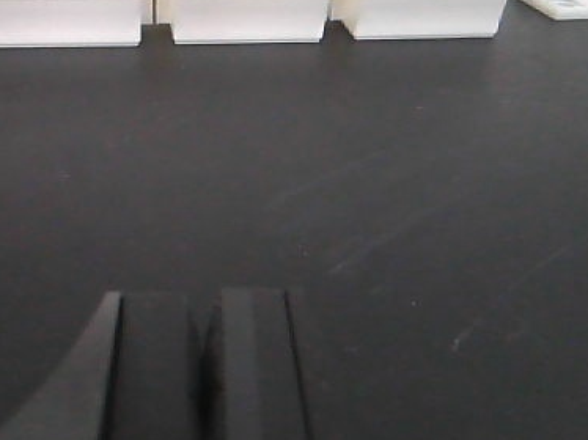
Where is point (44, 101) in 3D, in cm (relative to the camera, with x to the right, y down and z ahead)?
(-17.1, -8.1, 52.4)

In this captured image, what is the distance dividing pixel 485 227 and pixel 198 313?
175 mm

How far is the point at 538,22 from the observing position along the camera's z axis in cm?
74.2

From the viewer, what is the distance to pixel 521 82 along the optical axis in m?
0.620

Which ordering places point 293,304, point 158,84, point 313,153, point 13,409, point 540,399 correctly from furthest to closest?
point 158,84
point 313,153
point 540,399
point 13,409
point 293,304

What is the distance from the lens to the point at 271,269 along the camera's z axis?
393mm

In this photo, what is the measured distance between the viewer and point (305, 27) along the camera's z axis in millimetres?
648

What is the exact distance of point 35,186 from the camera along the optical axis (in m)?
0.435

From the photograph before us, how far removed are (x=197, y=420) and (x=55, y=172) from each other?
38.6 cm

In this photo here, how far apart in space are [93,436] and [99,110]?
0.463 m

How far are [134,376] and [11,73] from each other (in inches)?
20.31

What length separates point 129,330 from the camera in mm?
103

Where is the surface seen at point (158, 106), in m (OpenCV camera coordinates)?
(-0.093, -0.079, 0.535)

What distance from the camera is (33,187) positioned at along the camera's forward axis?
433 mm

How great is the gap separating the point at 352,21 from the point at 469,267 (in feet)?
1.058

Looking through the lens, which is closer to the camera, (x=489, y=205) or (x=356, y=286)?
(x=356, y=286)

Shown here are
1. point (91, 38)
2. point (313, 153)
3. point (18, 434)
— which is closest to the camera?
point (18, 434)

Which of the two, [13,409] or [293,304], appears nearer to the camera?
[293,304]

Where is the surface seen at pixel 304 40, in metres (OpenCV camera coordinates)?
(0.010, -0.151, 0.655)

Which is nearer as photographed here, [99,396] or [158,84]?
[99,396]

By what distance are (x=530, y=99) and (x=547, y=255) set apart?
202mm

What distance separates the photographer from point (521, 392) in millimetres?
344

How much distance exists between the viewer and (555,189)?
486 millimetres
